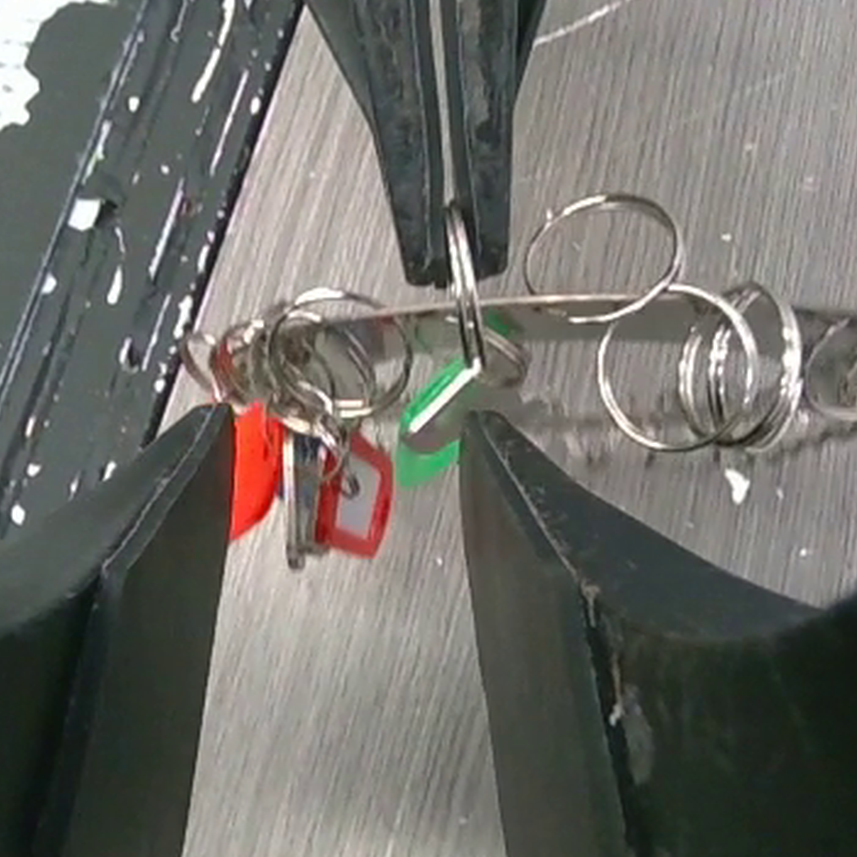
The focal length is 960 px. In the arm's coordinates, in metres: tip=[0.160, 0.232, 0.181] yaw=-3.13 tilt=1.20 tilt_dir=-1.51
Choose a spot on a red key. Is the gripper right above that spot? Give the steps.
Red key: pixel (260, 433)
Spot straight below the gripper: (419, 537)
Gap right in the picture ~ -0.016 m
Gap up in the picture ~ 0.002 m
Picture right, in the arm's axes = (cos(yaw), sin(yaw)) = (cos(-3.13), sin(-3.13)) = (-1.000, -0.012)
Picture up, in the arm's axes = (-sin(yaw), cos(yaw)) = (0.012, -1.000)
Move = gap right * picture right + gap up * picture up = -0.016 * (-1.000, -0.012) + 0.002 * (0.012, -1.000) = (0.016, -0.002) m
New position = tip + move = (0.160, 0.232) + (0.016, -0.002) = (0.176, 0.230) m
Length of the move = sqrt(0.016**2 + (-0.002)**2) = 0.016 m
Lined up (within 0.02 m)? 0.016 < 0.02, so yes
